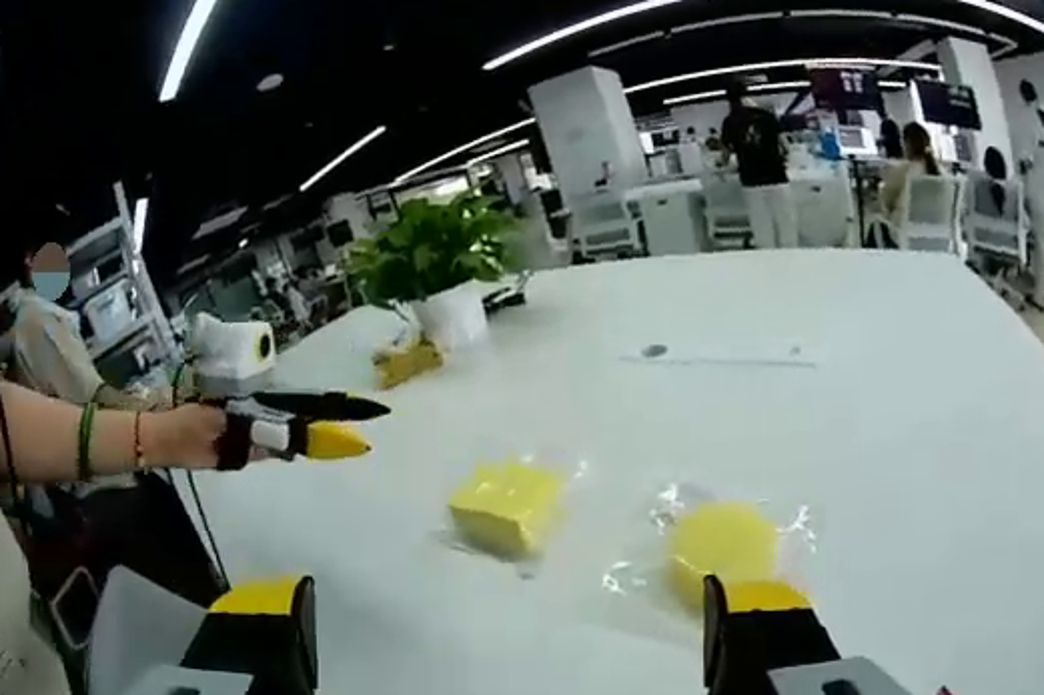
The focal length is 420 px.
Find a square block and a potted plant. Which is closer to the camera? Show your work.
Square block: pixel (505, 507), depth ≈ 35.1 cm
Potted plant: pixel (433, 251), depth ≈ 75.5 cm
Comparison: 35.1 < 75.5
Answer: square block
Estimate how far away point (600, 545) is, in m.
0.33
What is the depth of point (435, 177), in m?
5.28
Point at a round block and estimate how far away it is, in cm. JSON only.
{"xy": [720, 545], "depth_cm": 24.3}
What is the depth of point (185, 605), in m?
0.28
